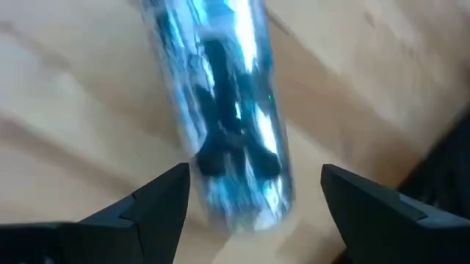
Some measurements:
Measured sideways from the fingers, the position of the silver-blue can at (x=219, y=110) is 0.7 in to the left.
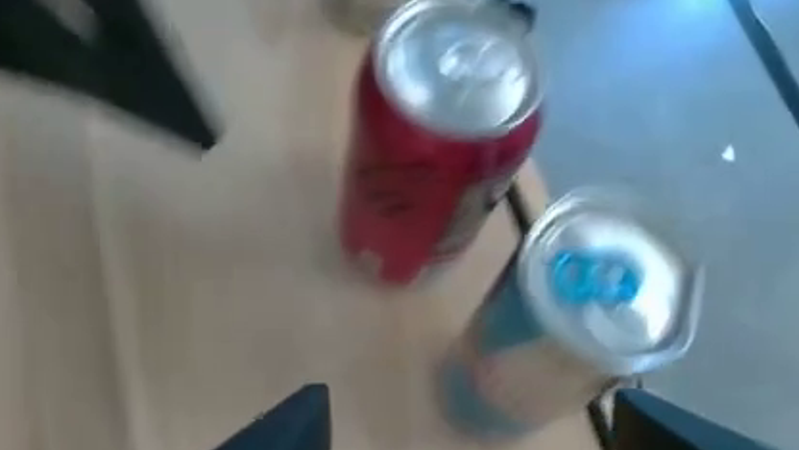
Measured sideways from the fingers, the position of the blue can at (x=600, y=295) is 1.3 in to the right.
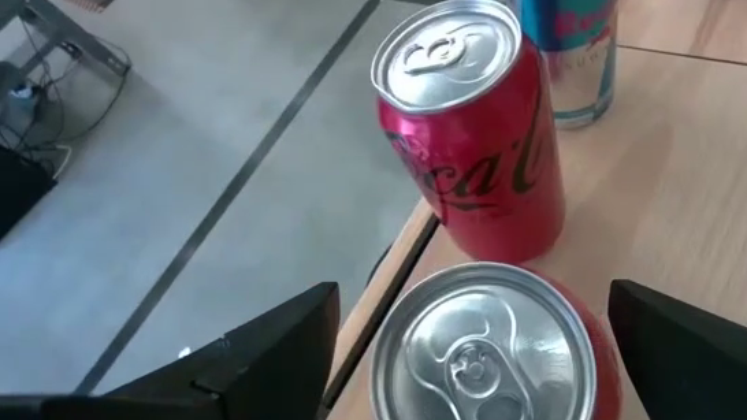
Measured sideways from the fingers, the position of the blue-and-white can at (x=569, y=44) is 2.1 in to the right.
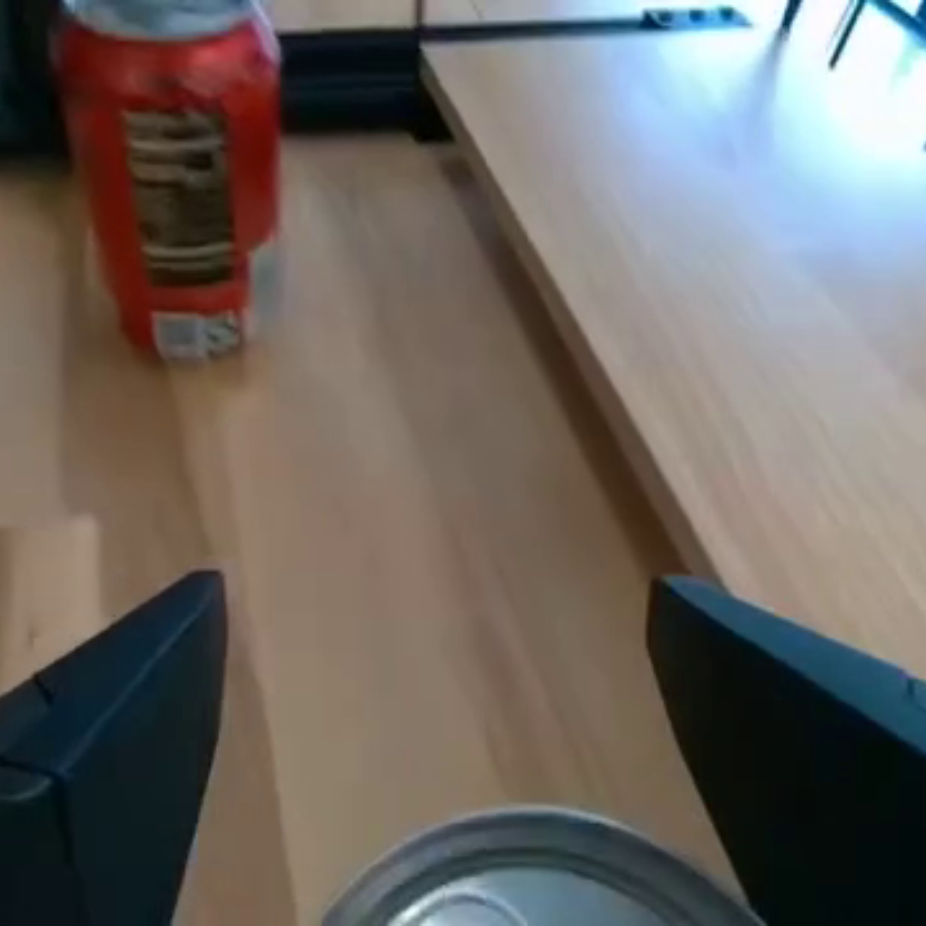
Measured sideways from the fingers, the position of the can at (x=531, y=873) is 1.0 in to the right.
